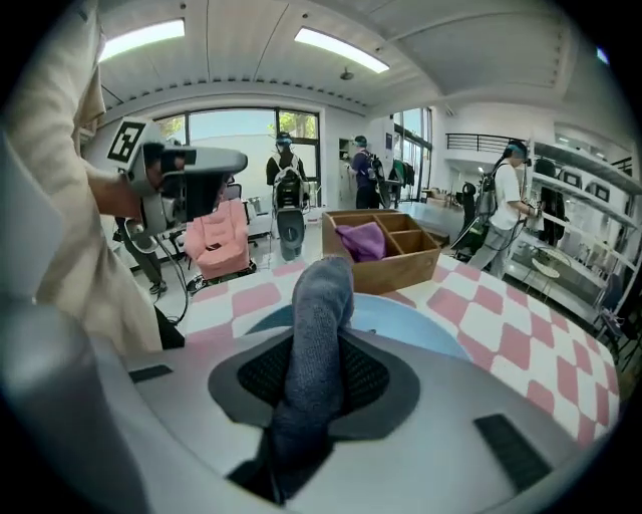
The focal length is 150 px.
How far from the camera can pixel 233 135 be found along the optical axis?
2175 mm

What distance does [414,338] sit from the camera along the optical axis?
15.2 centimetres

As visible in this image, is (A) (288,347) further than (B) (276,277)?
No

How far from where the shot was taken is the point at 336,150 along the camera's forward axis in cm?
251.9

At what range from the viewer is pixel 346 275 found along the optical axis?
0.10 metres

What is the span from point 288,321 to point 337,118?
3.90 m

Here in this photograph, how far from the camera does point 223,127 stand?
6.647 ft

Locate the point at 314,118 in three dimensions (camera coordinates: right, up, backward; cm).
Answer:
(-10.9, 297.6, -269.6)

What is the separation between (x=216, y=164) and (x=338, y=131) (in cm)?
368.8

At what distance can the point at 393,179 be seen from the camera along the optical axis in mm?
3917

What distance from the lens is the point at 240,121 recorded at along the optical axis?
2.11 metres

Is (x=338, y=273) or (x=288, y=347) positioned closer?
(x=288, y=347)

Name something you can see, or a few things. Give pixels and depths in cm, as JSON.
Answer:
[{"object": "grey-blue cloth", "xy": [319, 291], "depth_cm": 9.2}]

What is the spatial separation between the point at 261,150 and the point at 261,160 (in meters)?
0.20

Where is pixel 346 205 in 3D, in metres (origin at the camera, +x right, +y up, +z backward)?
(0.569, 1.000, -3.050)

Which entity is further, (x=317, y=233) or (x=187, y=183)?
(x=317, y=233)

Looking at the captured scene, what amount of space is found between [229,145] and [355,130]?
276.1 centimetres

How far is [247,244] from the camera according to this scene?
1.38 meters
